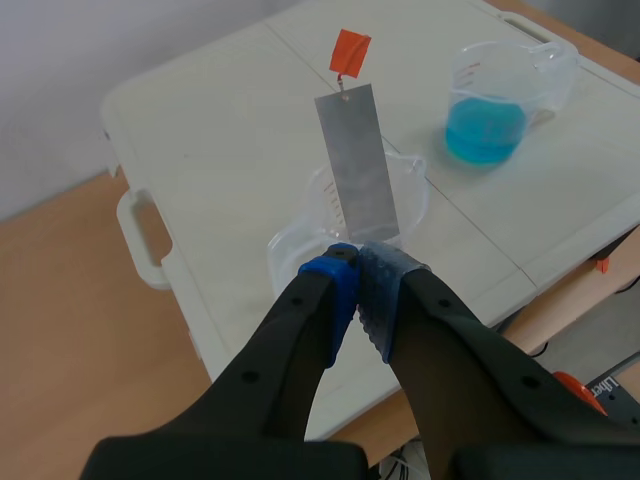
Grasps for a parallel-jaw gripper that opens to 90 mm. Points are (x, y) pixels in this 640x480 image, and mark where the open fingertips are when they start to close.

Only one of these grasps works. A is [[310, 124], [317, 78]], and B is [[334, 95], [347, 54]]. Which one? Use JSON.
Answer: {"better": "B", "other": "misses"}

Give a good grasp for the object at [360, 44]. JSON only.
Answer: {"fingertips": [[317, 70], [387, 78]]}

